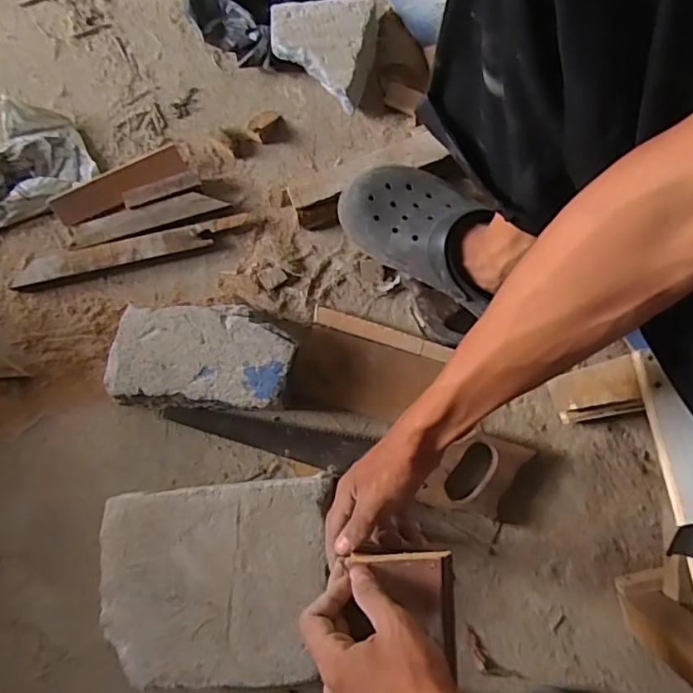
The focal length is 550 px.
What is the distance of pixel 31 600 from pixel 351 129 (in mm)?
710

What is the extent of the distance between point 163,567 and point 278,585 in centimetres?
12.5

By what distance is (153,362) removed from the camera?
612 mm

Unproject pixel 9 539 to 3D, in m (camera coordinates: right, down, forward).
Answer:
(-0.410, 0.235, 0.667)

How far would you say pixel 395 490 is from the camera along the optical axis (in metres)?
0.43

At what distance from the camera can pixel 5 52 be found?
2.489 feet

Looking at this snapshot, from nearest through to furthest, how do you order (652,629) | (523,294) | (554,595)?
(523,294) → (652,629) → (554,595)

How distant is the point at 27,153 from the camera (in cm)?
70.6

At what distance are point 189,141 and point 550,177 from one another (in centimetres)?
50.6

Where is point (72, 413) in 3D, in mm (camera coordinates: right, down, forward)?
(-341, 83, 682)

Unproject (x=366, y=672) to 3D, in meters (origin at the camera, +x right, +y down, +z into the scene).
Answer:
(0.013, 0.216, 0.363)

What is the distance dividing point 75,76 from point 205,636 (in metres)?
0.73

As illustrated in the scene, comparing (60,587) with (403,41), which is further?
(403,41)

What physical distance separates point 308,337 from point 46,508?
38.5 cm

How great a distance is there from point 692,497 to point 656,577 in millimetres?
243

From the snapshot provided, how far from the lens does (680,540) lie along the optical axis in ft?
1.34

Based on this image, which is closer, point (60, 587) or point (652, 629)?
point (652, 629)

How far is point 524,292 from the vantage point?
13.26 inches

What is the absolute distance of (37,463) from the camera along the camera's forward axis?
680 mm

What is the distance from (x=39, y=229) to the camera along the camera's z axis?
715 millimetres

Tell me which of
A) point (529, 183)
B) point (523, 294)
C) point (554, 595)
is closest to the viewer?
point (523, 294)

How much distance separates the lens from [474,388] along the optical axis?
0.39 meters

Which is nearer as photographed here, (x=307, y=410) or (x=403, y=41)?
(x=307, y=410)
